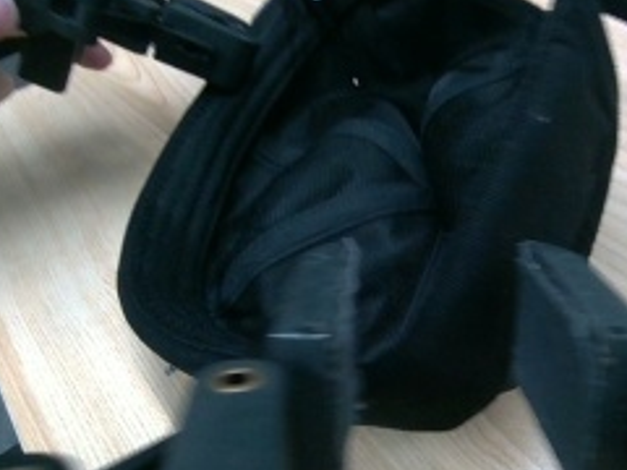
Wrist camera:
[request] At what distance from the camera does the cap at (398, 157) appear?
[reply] Along the camera's viewing axis, the cap at (398, 157) is 216 millimetres out.
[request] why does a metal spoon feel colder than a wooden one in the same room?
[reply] Metal conducts heat away from your hand faster than wood does.
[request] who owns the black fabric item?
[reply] Can't tell who owns it from a photo.
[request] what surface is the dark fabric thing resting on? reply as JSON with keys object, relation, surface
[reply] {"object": "dark fabric item", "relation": "on", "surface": "light wood-grain tabletop"}
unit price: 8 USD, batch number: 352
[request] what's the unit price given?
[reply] 8 USD
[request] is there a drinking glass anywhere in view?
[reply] No, none visible.
